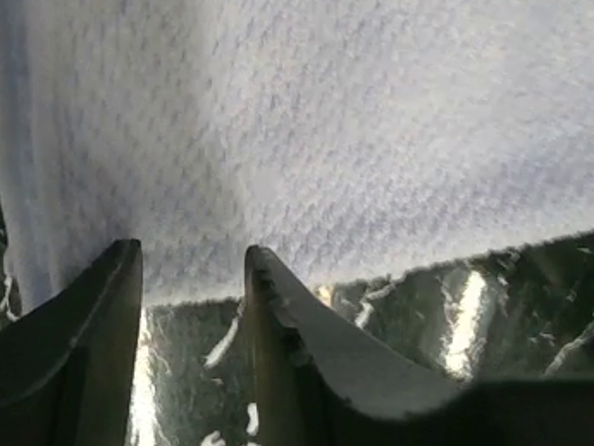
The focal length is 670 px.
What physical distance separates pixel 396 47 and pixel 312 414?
4.24 inches

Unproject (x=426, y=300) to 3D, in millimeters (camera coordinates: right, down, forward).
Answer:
(40, 24, 225)

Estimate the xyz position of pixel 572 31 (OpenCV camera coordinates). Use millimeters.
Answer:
(65, -46, 168)

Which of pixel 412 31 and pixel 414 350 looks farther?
pixel 414 350

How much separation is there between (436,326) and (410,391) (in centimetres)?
16.5

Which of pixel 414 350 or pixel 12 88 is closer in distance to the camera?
pixel 12 88

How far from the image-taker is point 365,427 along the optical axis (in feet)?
0.154

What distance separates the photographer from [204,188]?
0.151 meters

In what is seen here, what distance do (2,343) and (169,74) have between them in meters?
0.070

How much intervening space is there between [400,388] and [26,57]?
9.4cm

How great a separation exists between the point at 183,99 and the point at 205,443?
5.10 inches

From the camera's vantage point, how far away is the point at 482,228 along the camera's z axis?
0.633 feet

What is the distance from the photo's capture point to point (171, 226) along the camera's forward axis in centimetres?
15.4

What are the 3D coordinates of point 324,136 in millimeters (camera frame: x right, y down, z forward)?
(6, -20, 156)

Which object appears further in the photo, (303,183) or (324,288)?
(324,288)

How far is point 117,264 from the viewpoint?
12.1cm

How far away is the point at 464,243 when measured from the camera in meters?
0.194

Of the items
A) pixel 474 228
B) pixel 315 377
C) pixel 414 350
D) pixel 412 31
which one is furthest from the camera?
pixel 414 350

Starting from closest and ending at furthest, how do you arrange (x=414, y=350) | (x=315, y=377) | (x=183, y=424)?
1. (x=315, y=377)
2. (x=183, y=424)
3. (x=414, y=350)

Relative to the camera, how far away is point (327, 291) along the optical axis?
203 millimetres

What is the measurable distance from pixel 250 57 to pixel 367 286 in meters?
0.093

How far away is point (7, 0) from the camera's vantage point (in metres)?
0.117

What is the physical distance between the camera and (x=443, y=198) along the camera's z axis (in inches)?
7.13
